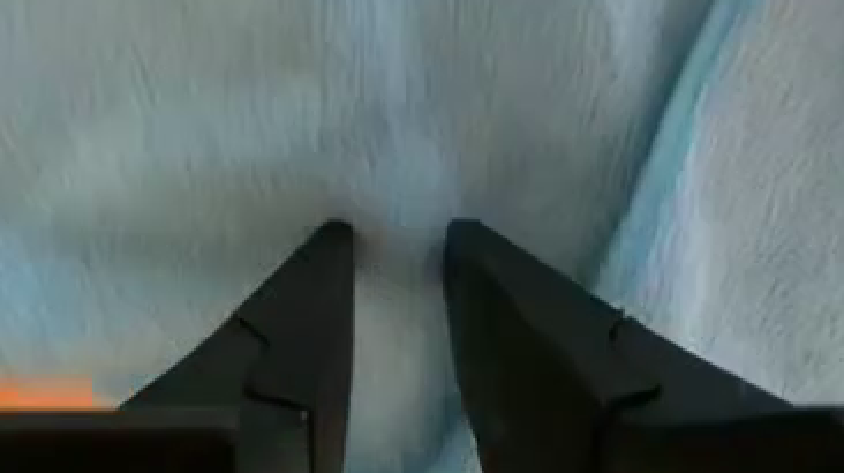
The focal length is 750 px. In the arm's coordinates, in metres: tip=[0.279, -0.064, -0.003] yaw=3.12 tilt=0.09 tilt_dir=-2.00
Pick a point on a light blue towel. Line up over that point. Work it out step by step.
Light blue towel: pixel (397, 218)
Spot straight below the gripper: (386, 254)
Offset right in the image ~ 0.002 m
Offset up in the image ~ 0.006 m
Image right, in the arm's axes = (cos(yaw), sin(yaw)) = (cos(3.12), sin(3.12)) = (-1.000, 0.022)
Image up, in the arm's axes = (-sin(yaw), cos(yaw)) = (-0.022, -1.000)
Move = offset right * image right + offset up * image up = 0.002 * (-1.000, 0.022) + 0.006 * (-0.022, -1.000) = (-0.002, -0.006) m
New position = tip + move = (0.279, -0.064) + (-0.002, -0.006) = (0.277, -0.070) m
Length of the move = sqrt((-0.002)**2 + (-0.006)**2) = 0.006 m
Lined up to begin with (within 0.02 m)? 0.006 < 0.02, so yes
